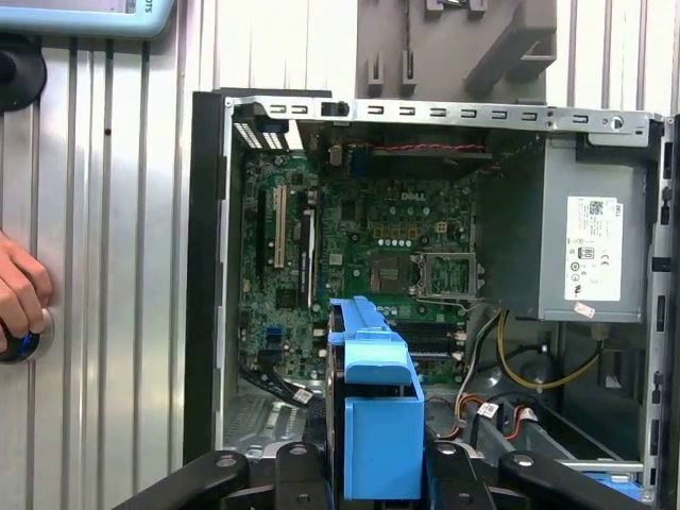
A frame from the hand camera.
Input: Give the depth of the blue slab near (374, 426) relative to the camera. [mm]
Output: 107
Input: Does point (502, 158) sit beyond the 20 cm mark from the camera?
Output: yep
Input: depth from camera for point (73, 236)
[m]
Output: 0.47
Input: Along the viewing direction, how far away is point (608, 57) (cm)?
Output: 47
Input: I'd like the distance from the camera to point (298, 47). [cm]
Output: 47
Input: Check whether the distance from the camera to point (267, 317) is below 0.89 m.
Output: yep
